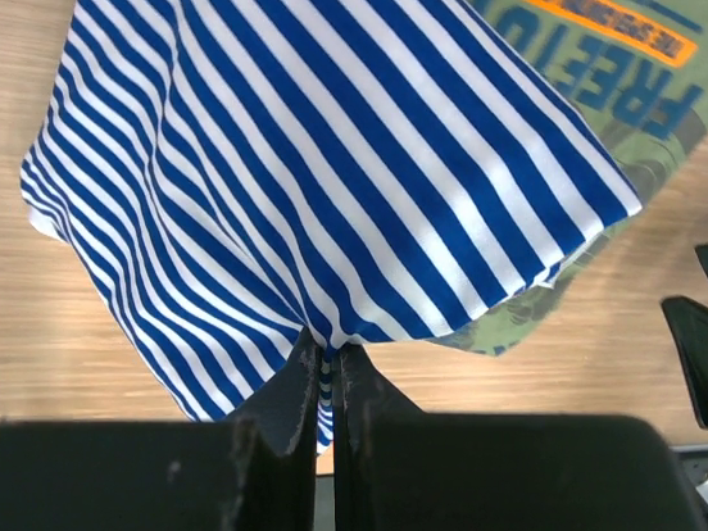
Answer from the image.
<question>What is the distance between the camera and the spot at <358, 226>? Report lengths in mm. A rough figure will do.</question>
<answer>132</answer>
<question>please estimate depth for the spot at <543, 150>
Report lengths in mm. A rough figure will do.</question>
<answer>127</answer>
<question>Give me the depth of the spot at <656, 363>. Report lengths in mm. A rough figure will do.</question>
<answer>454</answer>
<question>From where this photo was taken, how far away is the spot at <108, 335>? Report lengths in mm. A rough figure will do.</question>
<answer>296</answer>
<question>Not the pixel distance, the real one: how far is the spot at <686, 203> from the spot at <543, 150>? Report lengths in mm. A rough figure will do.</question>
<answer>272</answer>
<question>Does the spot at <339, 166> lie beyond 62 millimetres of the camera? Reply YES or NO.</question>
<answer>YES.</answer>
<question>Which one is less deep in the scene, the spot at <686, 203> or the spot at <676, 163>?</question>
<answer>spot at <676, 163></answer>
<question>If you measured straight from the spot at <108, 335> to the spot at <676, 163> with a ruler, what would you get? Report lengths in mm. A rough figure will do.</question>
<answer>328</answer>
